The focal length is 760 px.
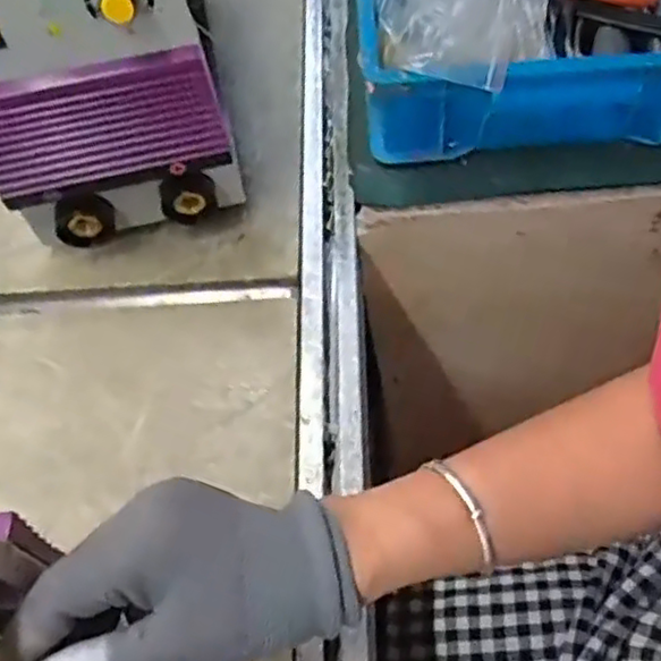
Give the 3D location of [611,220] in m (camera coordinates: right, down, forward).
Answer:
(0.213, -0.083, 0.554)

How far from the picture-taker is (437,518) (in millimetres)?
357

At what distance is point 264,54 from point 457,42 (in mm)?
213

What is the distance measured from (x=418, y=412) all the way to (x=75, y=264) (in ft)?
1.257

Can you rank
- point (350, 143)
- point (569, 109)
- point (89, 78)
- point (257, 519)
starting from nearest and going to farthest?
point (257, 519) → point (89, 78) → point (569, 109) → point (350, 143)

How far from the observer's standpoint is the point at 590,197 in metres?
0.537

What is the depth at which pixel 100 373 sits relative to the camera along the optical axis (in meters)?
0.526

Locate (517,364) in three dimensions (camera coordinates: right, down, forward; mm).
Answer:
(177, 31, 699)

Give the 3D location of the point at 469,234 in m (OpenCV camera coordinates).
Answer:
(0.108, -0.073, 0.569)

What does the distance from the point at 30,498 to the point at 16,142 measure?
0.714ft

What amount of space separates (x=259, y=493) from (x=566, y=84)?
33.5 centimetres

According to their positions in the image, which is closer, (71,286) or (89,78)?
(89,78)

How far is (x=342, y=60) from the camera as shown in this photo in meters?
0.642

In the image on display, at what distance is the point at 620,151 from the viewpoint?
0.559 metres

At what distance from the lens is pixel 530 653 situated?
525 mm

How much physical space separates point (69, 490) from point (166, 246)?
188 millimetres

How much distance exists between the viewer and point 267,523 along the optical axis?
1.123 ft

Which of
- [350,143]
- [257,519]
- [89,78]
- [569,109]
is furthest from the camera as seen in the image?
[350,143]

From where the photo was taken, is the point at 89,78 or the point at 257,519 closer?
the point at 257,519

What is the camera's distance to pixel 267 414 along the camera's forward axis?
49.4cm

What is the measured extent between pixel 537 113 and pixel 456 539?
12.40 inches

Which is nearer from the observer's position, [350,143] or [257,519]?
[257,519]

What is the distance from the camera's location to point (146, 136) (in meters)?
0.498
